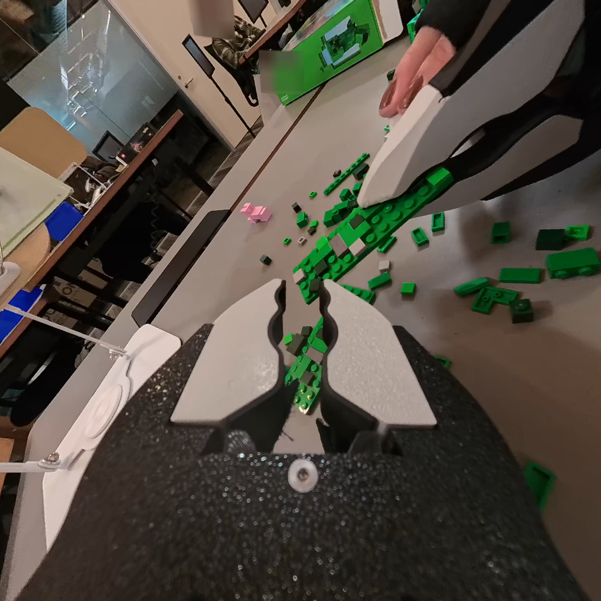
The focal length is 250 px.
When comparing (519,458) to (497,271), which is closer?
(519,458)

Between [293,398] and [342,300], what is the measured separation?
9.8 centimetres

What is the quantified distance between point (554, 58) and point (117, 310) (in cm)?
381.2

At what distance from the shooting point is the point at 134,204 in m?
1.362

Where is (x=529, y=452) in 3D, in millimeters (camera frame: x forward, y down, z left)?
(102, 62, -93)

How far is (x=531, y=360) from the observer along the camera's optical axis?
11.6 centimetres

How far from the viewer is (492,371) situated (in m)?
0.122

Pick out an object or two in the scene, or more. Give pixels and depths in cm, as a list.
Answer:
- green set box [325, 55]: 47.5 cm
- grey table [485, 369]: 12.4 cm
- plate [374, 227]: 13.7 cm

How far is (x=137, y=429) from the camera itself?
0.199ft

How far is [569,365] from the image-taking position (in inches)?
4.26

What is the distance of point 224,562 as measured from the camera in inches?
1.55

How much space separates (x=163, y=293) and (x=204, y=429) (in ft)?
1.401

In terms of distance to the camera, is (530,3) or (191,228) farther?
(191,228)

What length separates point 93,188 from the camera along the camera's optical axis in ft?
4.386

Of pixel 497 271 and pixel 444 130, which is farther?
pixel 497 271

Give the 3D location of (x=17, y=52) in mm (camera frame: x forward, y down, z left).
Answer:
(2396, -2357, 2690)

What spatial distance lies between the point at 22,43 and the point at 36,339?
3.167m

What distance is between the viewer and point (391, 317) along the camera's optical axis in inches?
6.58
